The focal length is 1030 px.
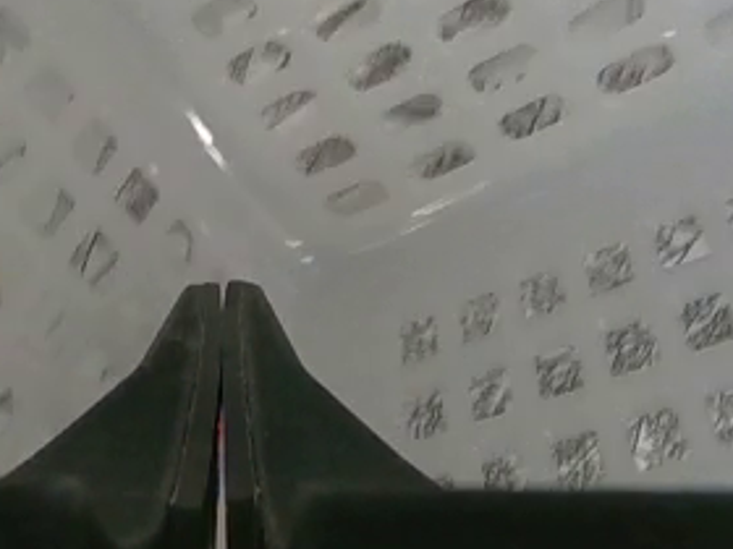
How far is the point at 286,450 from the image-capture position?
0.290 feet

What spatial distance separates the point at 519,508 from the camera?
3.5 centimetres

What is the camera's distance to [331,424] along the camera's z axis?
0.10 metres

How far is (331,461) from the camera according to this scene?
0.284 ft
